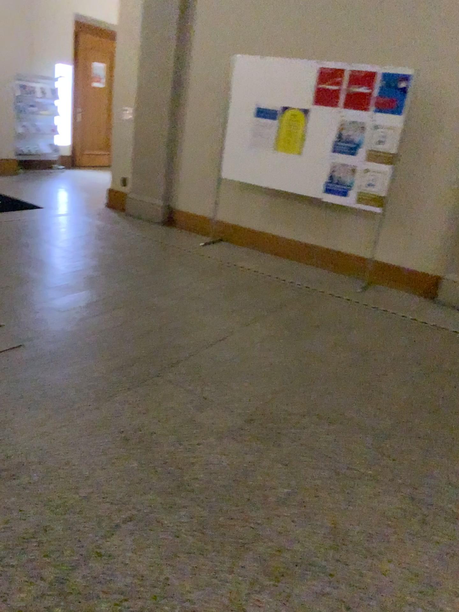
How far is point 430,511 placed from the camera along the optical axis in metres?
2.07

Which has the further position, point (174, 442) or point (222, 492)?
point (174, 442)

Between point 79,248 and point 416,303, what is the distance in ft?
10.7

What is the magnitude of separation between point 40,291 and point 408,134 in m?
3.49

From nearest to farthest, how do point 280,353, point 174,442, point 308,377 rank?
point 174,442, point 308,377, point 280,353

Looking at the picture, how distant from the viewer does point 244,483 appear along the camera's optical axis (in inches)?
81.8

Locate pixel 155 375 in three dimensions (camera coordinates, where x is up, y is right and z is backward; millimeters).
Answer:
(-426, -410, -2834)

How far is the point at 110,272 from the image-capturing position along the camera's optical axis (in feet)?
14.5

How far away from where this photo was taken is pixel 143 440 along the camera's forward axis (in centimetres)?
227

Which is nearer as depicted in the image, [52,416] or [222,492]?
[222,492]

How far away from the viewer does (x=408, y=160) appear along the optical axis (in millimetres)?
4695

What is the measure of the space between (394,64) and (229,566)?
14.4 ft

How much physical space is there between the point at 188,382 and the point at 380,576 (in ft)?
4.57

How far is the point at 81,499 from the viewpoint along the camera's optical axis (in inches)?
73.9

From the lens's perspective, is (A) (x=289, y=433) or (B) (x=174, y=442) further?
(A) (x=289, y=433)

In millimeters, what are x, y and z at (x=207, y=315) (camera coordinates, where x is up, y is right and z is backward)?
(-121, -154, -3770)

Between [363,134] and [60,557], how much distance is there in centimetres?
417

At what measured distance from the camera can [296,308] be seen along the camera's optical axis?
418 cm

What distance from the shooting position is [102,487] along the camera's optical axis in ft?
6.38

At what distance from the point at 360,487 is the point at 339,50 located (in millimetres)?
4130

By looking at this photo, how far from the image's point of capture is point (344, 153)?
185 inches

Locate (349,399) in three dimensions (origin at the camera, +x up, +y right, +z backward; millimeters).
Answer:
(-566, 682, -2867)

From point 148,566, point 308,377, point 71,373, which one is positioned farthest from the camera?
point 308,377
